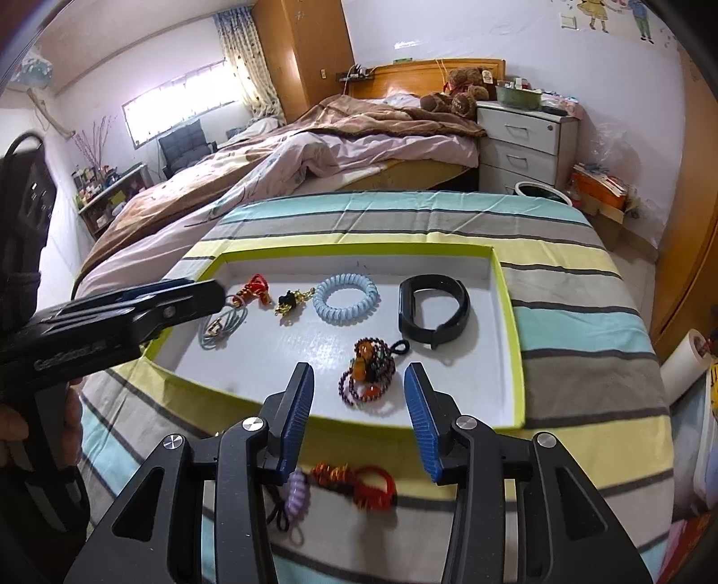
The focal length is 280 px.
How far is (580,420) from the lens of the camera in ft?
0.391

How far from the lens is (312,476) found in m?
0.137

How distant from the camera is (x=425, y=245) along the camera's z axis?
0.729 feet

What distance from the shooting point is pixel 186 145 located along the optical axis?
1.908 meters

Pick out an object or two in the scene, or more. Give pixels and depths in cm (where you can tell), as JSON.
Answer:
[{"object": "green-rimmed tray", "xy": [516, 351], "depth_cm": 13.6}, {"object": "beaded bracelet", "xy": [368, 375]}, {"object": "striped tabletop", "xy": [584, 324], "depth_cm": 16.7}]

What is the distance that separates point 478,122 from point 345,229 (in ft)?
3.549

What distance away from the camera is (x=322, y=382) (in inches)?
7.14

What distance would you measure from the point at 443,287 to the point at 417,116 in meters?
1.245

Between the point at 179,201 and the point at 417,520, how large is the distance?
0.953 metres

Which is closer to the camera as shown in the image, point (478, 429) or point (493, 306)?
point (478, 429)

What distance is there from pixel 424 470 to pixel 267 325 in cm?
16.8

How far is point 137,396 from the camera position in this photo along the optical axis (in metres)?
0.191

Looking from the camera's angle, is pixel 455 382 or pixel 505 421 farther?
pixel 455 382

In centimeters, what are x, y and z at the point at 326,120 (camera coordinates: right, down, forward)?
(-21.2, -127.2, 162.9)

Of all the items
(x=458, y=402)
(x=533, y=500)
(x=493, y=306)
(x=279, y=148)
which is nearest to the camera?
(x=533, y=500)

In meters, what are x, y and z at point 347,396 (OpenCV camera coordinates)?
(-0.006, 0.060, 0.168)

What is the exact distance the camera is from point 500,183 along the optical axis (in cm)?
106.0

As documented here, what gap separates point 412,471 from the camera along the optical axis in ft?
0.428
